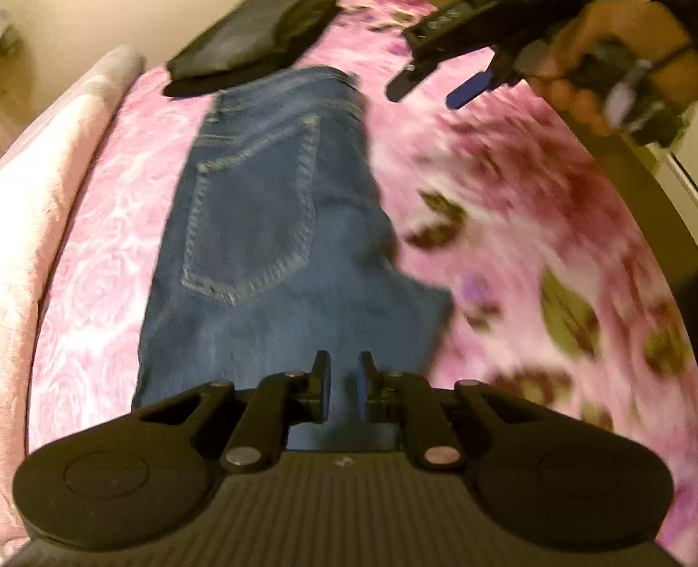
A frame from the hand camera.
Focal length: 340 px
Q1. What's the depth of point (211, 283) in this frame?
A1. about 273mm

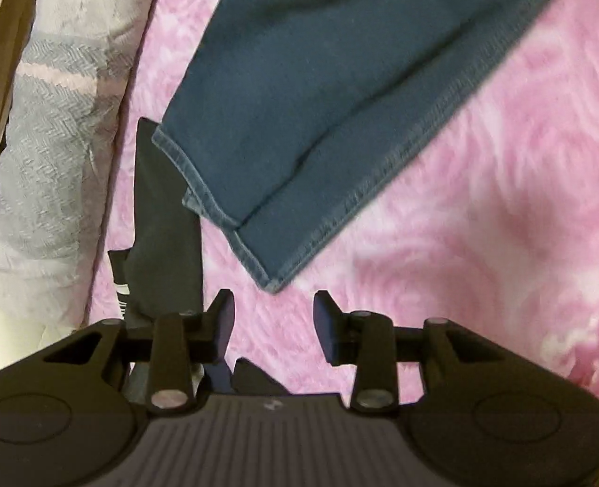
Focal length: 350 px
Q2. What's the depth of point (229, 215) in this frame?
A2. about 340mm

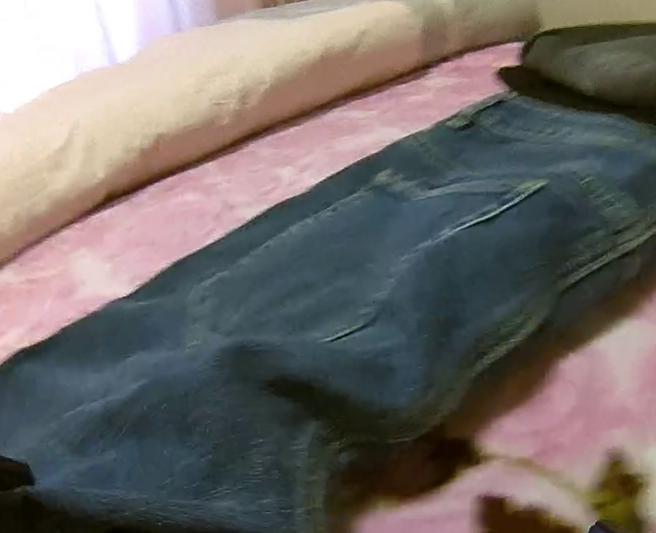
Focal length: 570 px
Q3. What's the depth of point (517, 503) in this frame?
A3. about 180mm

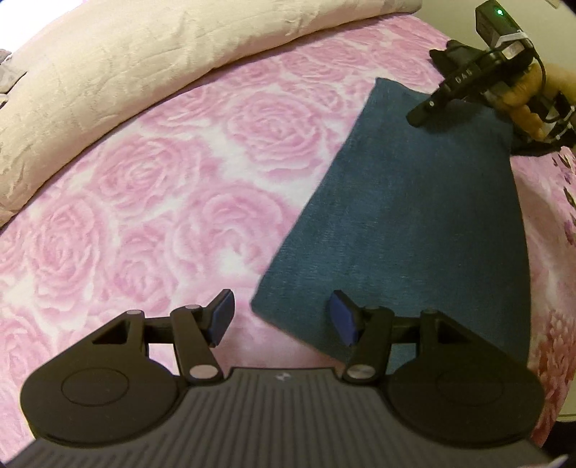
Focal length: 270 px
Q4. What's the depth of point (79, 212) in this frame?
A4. about 242mm

